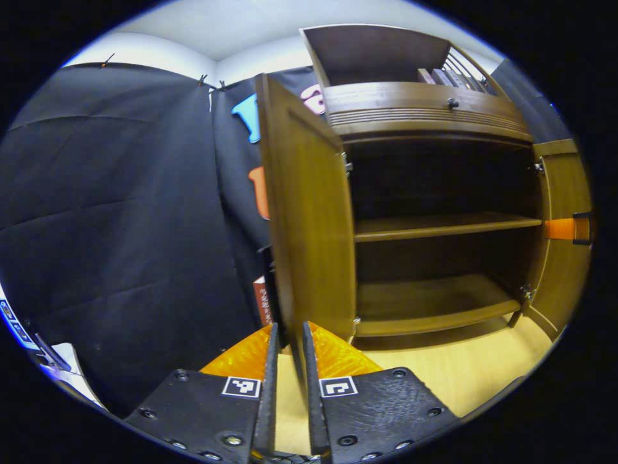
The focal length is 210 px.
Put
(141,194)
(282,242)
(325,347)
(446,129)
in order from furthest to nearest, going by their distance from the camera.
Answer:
(141,194) > (446,129) > (282,242) > (325,347)

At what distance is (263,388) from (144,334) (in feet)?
2.454

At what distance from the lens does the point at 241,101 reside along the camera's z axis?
79.0 cm

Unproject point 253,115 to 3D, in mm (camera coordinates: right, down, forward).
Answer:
(-247, -616, 786)

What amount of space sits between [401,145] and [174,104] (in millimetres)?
885

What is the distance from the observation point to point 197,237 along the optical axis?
701 millimetres

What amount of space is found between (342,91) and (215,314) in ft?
3.075

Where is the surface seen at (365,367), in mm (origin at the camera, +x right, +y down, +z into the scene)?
(27, 70, 73)

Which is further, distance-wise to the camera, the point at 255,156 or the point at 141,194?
the point at 255,156

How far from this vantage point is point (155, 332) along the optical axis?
49.1 centimetres

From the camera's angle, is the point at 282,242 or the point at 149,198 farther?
the point at 149,198

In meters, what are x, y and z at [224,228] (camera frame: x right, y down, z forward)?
(-0.358, -0.018, 0.821)

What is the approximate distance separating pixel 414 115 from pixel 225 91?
100.9 centimetres

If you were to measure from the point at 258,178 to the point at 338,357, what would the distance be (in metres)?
0.828

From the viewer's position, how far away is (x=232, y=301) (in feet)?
2.698

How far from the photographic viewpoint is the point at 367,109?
301 millimetres

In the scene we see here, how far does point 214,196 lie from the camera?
78.5cm

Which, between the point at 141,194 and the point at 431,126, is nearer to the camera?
the point at 431,126

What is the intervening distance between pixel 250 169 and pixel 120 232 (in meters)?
0.581

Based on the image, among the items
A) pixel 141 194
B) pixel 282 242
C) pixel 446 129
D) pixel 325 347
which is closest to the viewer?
pixel 325 347

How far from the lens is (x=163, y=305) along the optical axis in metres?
0.545

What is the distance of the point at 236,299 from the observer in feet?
2.763

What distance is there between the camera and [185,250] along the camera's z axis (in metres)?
0.649
